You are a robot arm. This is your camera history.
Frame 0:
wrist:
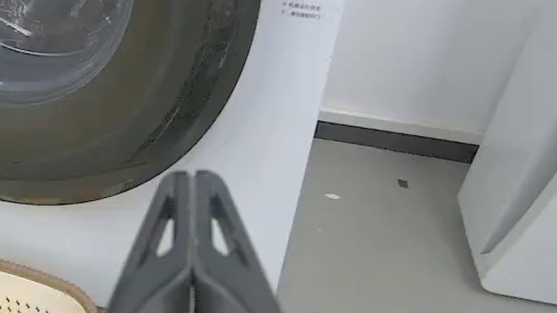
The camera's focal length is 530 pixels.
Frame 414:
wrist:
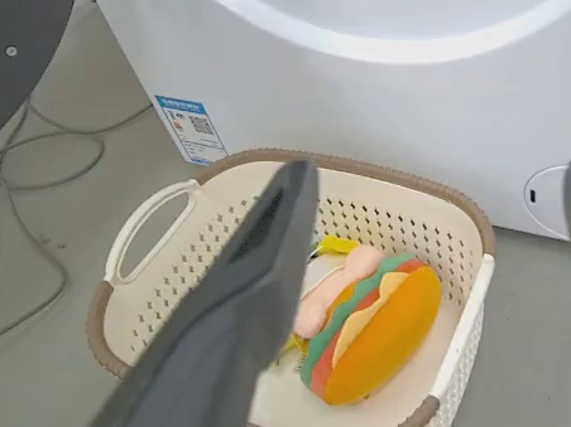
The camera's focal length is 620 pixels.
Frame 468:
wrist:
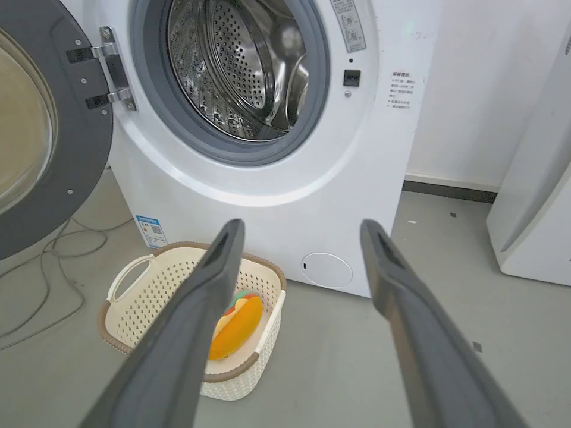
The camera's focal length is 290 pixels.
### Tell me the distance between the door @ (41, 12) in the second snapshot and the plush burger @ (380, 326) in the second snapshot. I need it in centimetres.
37.8

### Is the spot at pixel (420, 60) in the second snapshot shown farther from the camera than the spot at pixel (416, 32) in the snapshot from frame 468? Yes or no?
Yes.

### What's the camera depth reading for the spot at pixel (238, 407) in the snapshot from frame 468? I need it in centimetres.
51.7

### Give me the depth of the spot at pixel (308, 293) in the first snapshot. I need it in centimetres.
77.0

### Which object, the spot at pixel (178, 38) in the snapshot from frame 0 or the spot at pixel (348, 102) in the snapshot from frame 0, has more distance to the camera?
spot at pixel (348, 102) in the snapshot from frame 0

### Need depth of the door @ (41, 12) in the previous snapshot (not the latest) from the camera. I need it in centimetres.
54.2

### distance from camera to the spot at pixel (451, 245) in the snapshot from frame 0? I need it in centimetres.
89.6

